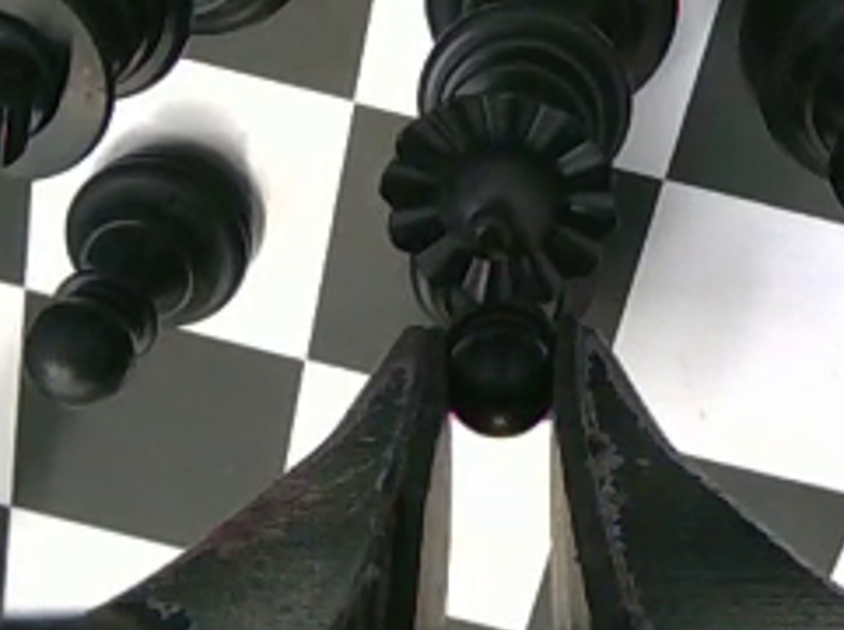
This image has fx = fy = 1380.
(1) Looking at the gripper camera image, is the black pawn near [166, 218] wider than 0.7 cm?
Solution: Yep.
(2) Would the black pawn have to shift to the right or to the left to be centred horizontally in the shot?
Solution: right
